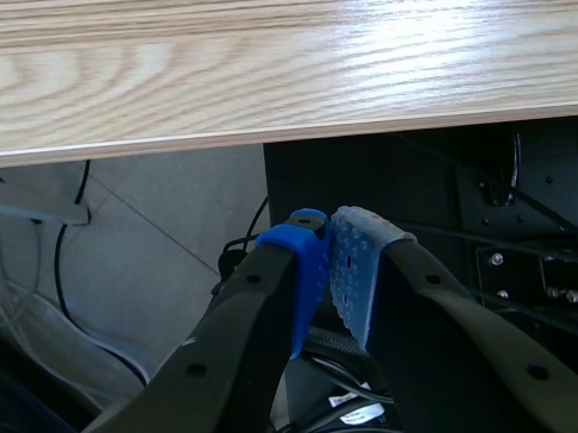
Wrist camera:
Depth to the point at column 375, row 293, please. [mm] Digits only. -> 107
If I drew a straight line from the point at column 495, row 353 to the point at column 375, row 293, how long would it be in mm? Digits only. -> 40
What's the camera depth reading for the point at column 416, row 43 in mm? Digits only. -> 167
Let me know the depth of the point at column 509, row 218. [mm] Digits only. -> 391
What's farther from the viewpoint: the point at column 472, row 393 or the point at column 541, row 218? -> point at column 541, row 218
